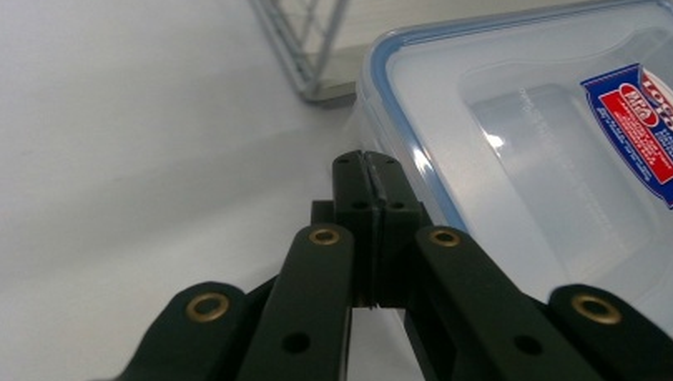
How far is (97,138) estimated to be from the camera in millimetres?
137

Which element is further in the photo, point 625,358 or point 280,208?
point 280,208

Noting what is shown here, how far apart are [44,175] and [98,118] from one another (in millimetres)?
28

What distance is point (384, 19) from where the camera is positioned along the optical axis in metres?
0.195

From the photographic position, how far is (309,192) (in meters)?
0.156

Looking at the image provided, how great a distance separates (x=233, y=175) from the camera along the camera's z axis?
148 mm

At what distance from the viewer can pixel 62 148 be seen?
13.2 cm

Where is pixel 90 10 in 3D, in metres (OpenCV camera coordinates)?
(-0.107, -0.078, 0.156)

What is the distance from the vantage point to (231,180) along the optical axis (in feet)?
0.483

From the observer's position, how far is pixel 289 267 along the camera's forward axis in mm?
69

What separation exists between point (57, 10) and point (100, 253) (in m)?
0.108

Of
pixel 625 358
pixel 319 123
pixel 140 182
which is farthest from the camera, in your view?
pixel 319 123

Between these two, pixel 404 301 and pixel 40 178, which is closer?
pixel 404 301

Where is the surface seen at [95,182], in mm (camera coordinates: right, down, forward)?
(-88, -3, 131)

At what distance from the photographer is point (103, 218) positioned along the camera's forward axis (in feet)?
0.418

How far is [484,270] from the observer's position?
6.7cm

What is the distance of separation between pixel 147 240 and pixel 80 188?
30 millimetres

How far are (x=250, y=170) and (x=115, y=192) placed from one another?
0.050 meters

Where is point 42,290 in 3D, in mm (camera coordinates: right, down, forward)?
(-93, 32, 114)

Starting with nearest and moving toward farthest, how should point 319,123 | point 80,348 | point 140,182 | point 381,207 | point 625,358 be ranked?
1. point 625,358
2. point 381,207
3. point 80,348
4. point 140,182
5. point 319,123

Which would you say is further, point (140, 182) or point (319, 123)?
point (319, 123)

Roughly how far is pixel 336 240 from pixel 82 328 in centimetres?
9.4

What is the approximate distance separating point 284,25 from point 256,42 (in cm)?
1.6
